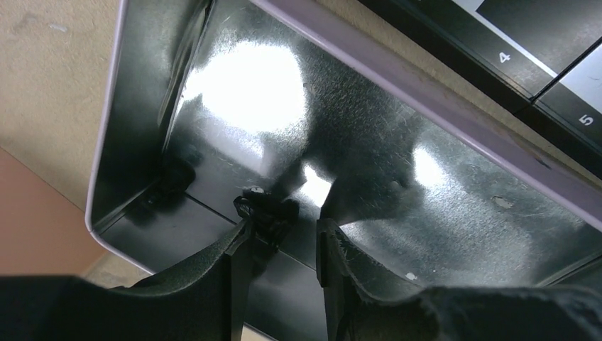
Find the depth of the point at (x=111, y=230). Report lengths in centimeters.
12 centimeters
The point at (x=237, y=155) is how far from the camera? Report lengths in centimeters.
14 centimeters
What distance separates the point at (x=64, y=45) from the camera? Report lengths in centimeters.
14 centimeters
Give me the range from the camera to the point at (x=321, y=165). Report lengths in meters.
0.14 meters
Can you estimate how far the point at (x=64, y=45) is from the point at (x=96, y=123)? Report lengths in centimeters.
4 centimeters
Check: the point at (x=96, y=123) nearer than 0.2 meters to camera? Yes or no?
yes
